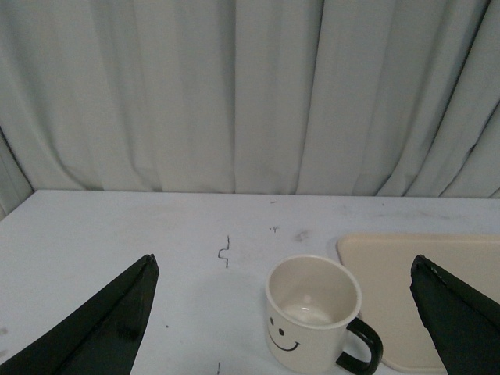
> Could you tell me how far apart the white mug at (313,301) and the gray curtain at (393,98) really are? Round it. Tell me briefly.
approx 34 cm
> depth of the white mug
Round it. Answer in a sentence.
I'd estimate 38 cm.
